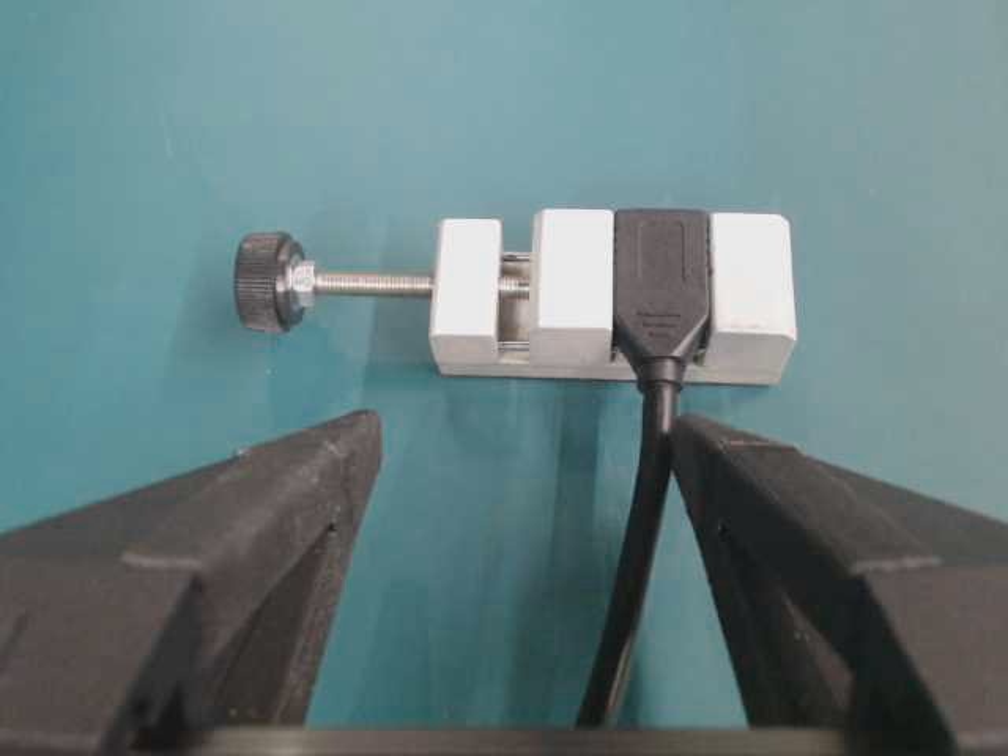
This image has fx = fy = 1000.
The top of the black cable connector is 2.5 cm above the table.
